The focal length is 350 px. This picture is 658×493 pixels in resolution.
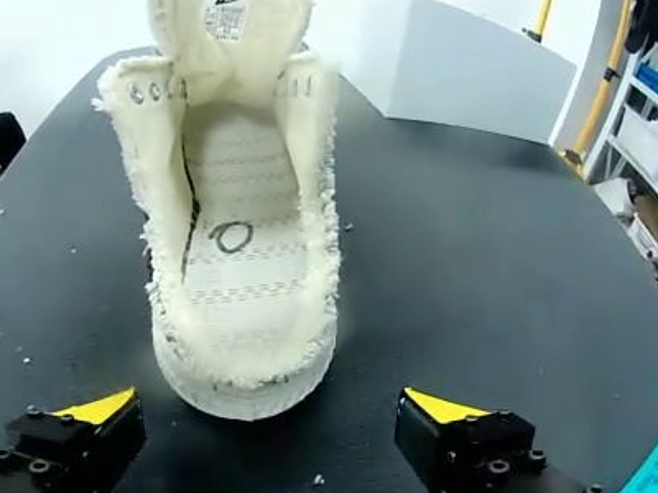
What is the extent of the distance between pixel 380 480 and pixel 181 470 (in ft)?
0.252

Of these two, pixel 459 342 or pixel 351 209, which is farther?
pixel 351 209

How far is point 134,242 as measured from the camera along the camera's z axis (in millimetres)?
174

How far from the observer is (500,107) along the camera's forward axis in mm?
375

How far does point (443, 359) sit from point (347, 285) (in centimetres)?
6.3

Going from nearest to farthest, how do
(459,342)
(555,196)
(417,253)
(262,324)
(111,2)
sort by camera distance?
1. (262,324)
2. (459,342)
3. (417,253)
4. (555,196)
5. (111,2)

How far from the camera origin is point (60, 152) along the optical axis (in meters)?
0.235

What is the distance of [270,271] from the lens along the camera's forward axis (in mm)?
165

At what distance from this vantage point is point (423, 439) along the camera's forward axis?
0.084m

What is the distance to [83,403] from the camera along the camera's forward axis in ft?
0.350

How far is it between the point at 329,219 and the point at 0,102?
6.240ft

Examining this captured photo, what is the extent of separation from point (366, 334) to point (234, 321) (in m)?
0.062

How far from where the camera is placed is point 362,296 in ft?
0.580

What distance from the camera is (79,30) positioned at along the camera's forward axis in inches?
38.24

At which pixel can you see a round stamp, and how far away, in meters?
(231, 234), 0.179 meters

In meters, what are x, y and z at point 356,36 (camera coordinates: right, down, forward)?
(0.044, -0.264, 0.380)

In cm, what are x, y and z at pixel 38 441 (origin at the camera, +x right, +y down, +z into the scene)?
(-6.4, 4.3, 4.8)

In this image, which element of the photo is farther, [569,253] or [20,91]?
[20,91]
